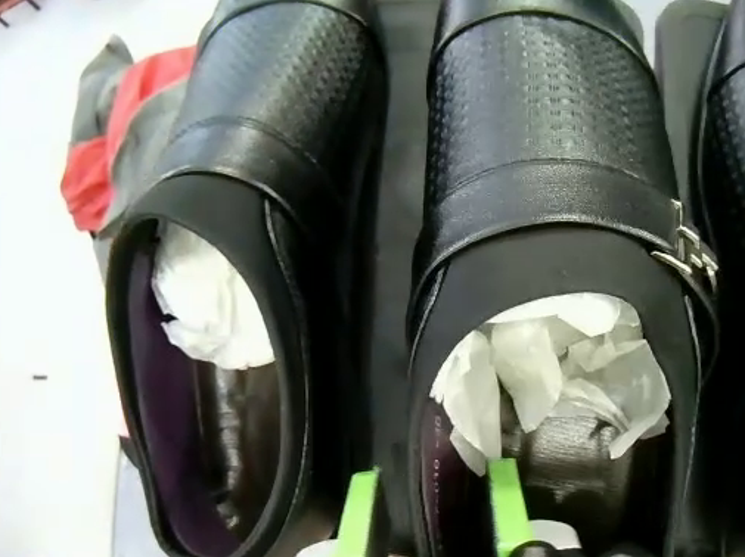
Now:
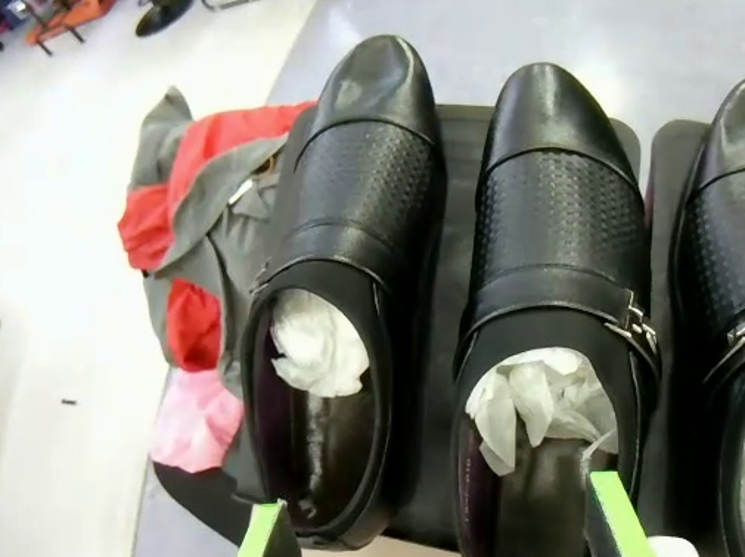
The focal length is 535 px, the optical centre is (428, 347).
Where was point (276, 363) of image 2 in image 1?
[167, 327]
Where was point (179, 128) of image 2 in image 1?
[116, 76]
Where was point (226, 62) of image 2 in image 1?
[183, 15]
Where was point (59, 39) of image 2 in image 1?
[16, 9]
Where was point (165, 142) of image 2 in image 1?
[103, 92]
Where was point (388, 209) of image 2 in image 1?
[299, 105]
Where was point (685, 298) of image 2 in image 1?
[717, 216]
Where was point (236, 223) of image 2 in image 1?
hidden
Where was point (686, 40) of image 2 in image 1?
out of view
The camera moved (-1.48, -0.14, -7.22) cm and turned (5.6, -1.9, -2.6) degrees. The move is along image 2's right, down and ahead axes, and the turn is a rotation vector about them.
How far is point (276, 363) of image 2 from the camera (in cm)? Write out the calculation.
Same point in image 1: (167, 327)
Lens distortion: too large to triangulate
Depth: about 25.2 cm
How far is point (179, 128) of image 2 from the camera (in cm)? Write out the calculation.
Same point in image 1: (116, 76)
Lens distortion: too large to triangulate
Depth: about 68.6 cm
